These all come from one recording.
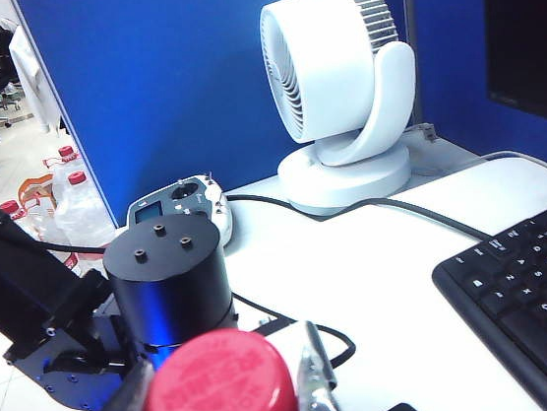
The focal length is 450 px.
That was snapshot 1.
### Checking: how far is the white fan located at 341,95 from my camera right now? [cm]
56.2 cm

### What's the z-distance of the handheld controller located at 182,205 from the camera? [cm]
67.8 cm

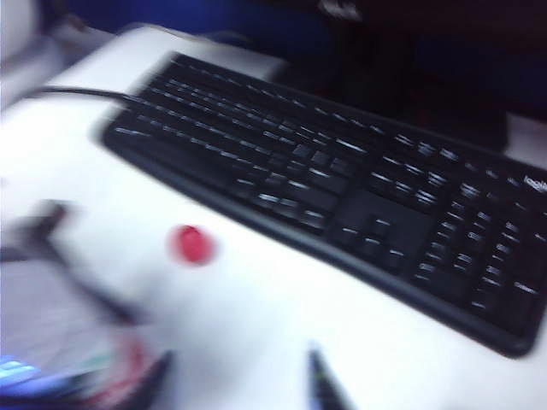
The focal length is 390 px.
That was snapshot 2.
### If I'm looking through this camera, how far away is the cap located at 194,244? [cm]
31.9 cm

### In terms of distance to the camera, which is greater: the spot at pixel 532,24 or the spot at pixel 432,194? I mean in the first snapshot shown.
The spot at pixel 432,194

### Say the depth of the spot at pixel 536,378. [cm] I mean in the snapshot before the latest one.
31.4 cm

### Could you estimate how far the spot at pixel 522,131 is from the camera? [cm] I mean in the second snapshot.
37.8 cm

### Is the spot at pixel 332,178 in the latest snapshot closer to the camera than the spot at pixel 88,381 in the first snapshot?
No

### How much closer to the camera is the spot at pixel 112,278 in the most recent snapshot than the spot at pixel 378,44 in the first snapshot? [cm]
22.4 cm

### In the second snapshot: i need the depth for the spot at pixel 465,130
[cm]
36.8 cm

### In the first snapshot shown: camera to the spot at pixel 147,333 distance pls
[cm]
22.7 cm

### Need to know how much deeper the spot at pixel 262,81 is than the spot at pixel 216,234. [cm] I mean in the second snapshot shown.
6.8 cm

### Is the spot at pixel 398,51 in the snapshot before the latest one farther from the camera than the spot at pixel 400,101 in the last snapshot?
Yes

